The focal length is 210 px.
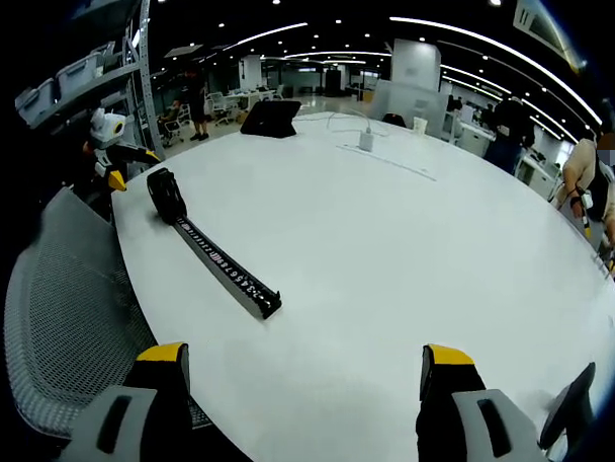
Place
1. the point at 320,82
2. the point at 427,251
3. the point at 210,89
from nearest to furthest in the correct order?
the point at 427,251
the point at 210,89
the point at 320,82

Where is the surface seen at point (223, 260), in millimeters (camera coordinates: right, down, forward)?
(-103, 36, 244)

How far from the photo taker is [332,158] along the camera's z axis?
493 millimetres

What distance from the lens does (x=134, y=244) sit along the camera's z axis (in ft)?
0.90

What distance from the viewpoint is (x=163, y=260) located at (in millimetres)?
249

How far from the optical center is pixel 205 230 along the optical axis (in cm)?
29.5

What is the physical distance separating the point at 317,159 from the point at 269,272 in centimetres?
33.6

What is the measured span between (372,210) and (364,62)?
5.96 metres

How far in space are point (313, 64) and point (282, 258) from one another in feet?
20.25

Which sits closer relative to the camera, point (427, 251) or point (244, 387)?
point (244, 387)

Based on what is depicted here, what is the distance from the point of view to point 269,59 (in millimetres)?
4171

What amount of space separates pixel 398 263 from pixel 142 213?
0.47 metres

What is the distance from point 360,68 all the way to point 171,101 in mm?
4625

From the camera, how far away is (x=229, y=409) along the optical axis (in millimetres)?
124

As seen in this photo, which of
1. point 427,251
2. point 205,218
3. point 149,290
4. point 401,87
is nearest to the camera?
point 149,290

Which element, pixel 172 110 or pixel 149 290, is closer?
pixel 149 290

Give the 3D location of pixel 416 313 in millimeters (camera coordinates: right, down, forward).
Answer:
(117, 87, 197)

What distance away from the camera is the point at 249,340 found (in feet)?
0.58

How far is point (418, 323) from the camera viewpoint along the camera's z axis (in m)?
0.19

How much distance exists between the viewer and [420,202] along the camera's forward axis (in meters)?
0.36

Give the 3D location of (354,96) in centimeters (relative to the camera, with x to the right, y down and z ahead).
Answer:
(124.4, -356.4, 478.7)

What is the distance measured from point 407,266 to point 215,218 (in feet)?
0.94

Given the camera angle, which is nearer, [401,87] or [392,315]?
[392,315]
